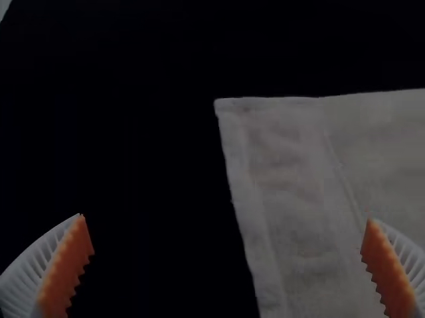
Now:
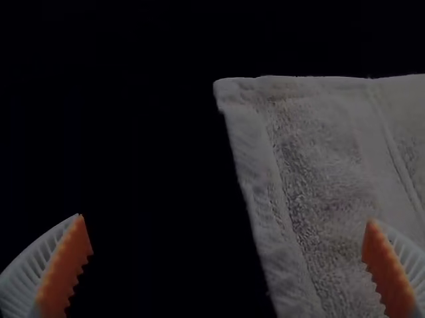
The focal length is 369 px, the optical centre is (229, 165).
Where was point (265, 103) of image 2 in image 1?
[243, 111]
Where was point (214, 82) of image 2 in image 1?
[214, 101]
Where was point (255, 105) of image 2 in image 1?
[237, 112]
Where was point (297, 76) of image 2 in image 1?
[265, 96]
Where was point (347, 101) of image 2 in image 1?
[296, 110]
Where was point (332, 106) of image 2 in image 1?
[285, 113]
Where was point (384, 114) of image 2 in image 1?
[321, 117]
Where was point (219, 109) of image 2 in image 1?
[216, 114]
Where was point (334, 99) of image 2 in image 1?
[287, 109]
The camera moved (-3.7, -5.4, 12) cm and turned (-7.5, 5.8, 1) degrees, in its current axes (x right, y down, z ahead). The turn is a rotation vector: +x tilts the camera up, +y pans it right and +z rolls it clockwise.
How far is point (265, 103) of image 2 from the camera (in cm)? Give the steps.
In image 1: (243, 111)
Lens distortion: small
With the camera's turn undone = (243, 111) rotated by (7.5, -5.8, -1) degrees = (204, 60)
Shift in x = 204 - 265 = -61 px
Pixels from centre = 204 - 229 = -25 px
Depth = (focal length * move right - pixels from centre * move ahead) / shift = (369 * (-3.7) - (-25) * 12) / (-61) = (-1365.3 - (-300)) / (-61) = -1065.3 / (-61) = 17.5 cm
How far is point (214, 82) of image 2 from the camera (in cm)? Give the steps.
In image 1: (214, 101)
Lens distortion: small
With the camera's turn undone = (214, 101) rotated by (7.5, -5.8, -1) degrees = (174, 49)
Shift in x = 174 - 214 = -40 px
Pixels from centre = 174 - 229 = -55 px
Depth = (focal length * move right - pixels from centre * move ahead) / shift = (369 * (-3.7) - (-55) * 12) / (-40) = (-1365.3 - (-660)) / (-40) = -705.3 / (-40) = 17.6 cm
